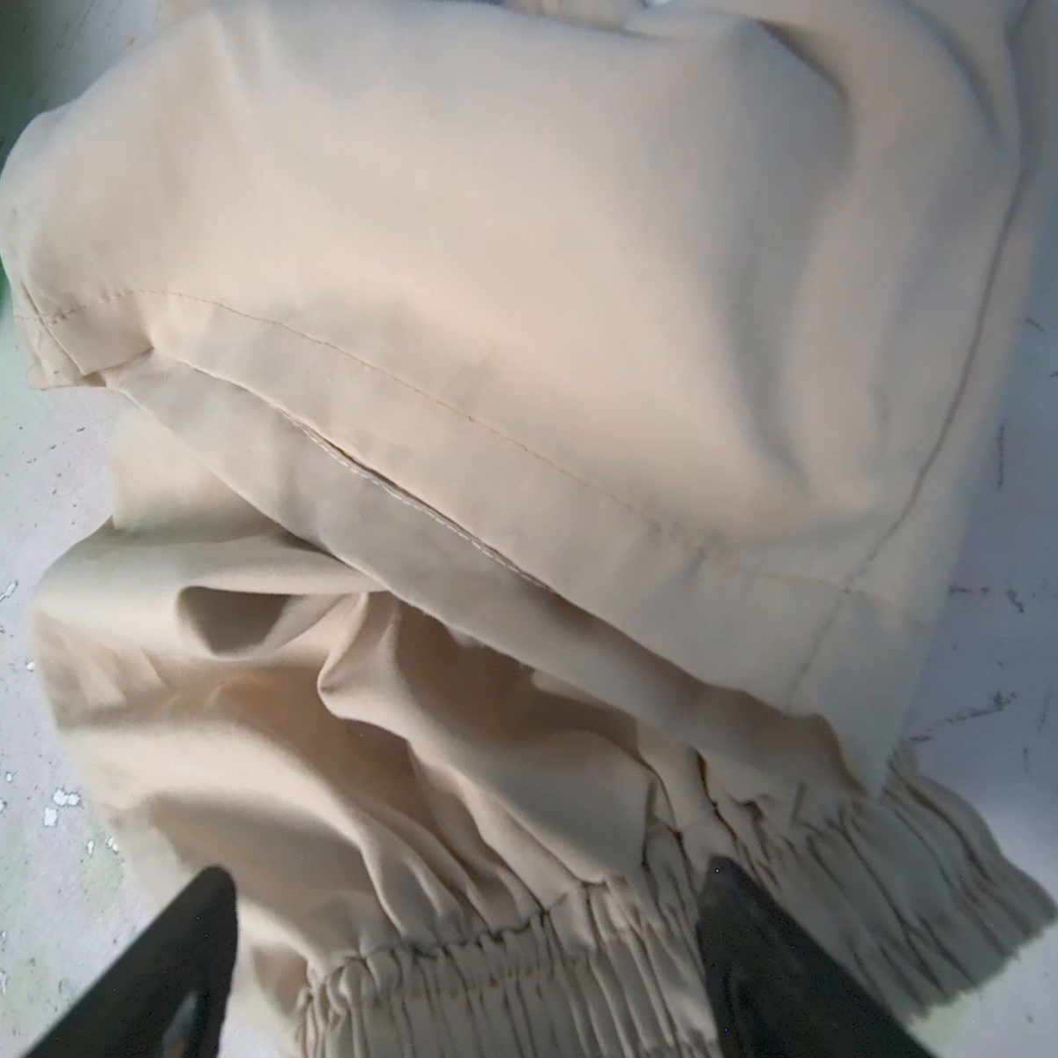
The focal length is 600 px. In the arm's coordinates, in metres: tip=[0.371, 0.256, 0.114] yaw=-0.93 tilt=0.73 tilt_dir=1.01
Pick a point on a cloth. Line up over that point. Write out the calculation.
Cloth: pixel (546, 310)
Going straight down, the gripper lands at: (509, 827)
Gap right in the picture ≈ 0.017 m
Gap up in the picture ≈ 0.102 m
Picture right, in the arm's axes = (cos(yaw), sin(yaw)) = (cos(-0.93), sin(-0.93)) = (0.598, -0.802)
Picture up, in the arm's axes = (-sin(yaw), cos(yaw)) = (0.802, 0.598)
Move = gap right × picture right + gap up × picture up = 0.017 × (0.598, -0.802) + 0.102 × (0.802, 0.598) = (0.092, 0.047) m
Goal = tip + move = (0.371, 0.256) + (0.092, 0.047) = (0.463, 0.303) m
Length of the move = √(0.092² + 0.047²) = 0.103 m
Lined up before moving (within 0.02 m)? 0.103 ≥ 0.02, so no
